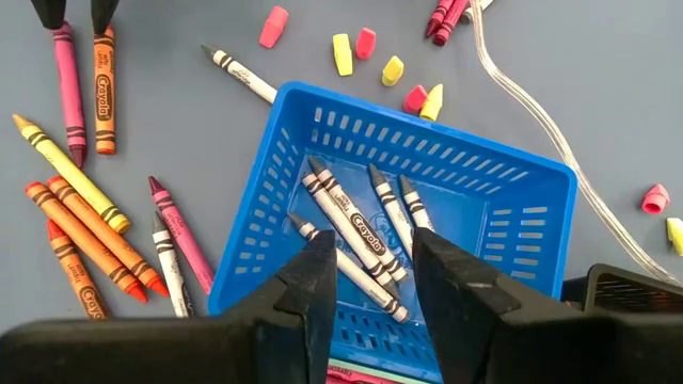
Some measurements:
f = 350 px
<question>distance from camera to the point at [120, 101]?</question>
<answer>211 millimeters</answer>
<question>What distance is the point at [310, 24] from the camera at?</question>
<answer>231 millimeters</answer>
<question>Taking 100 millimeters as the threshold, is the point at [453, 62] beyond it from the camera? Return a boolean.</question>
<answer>true</answer>
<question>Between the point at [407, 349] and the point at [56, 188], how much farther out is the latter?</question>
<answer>27 millimeters</answer>
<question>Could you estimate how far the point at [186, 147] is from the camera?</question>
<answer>210 millimeters</answer>
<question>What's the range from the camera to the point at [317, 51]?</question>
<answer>228 millimeters</answer>
